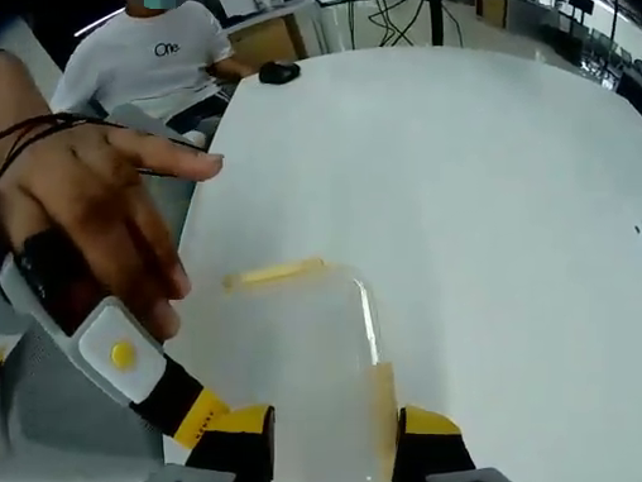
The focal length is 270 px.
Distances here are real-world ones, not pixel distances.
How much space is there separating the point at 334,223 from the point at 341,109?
19.6 centimetres

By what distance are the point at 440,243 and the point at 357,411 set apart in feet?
0.498

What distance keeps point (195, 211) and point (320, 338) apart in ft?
0.730

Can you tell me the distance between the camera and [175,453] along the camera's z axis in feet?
0.539

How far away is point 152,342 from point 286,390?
0.142 meters

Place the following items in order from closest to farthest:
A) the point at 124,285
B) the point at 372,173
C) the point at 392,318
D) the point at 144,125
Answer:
the point at 124,285 → the point at 392,318 → the point at 372,173 → the point at 144,125

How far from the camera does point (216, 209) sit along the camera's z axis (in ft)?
0.975

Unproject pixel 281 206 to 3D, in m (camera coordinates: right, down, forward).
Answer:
(-0.041, -0.036, 0.272)

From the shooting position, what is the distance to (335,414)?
164 mm

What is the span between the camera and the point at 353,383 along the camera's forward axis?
0.173 m

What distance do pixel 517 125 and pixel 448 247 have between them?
9.49 inches

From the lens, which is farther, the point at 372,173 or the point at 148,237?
the point at 372,173

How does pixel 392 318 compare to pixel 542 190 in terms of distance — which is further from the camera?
pixel 542 190

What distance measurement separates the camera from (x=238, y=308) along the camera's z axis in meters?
0.226

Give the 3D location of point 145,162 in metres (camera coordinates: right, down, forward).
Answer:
(-0.080, -0.039, 0.101)

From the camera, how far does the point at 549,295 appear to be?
16.4cm

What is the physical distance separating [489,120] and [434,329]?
0.290 m

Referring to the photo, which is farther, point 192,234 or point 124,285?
point 192,234

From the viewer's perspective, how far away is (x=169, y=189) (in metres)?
0.331

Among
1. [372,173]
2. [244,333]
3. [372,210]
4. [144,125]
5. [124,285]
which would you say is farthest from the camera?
[144,125]

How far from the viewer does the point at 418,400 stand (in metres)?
0.155

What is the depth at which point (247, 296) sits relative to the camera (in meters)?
0.230

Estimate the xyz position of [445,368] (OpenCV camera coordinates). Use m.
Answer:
(0.091, 0.090, 0.162)
